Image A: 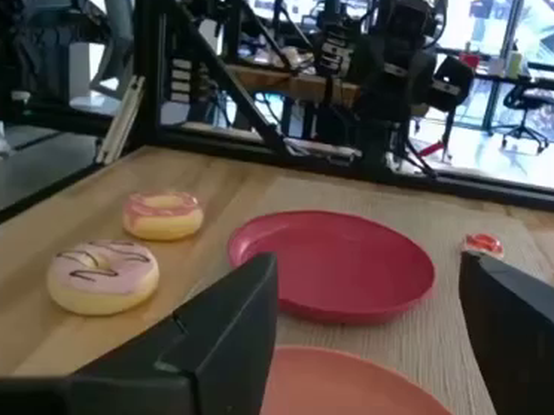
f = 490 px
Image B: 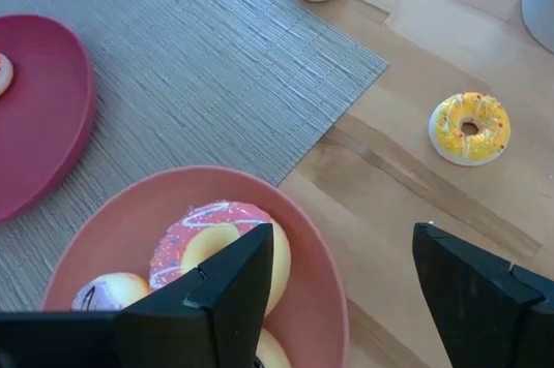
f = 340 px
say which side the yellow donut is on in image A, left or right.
left
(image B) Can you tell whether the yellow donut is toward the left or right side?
right
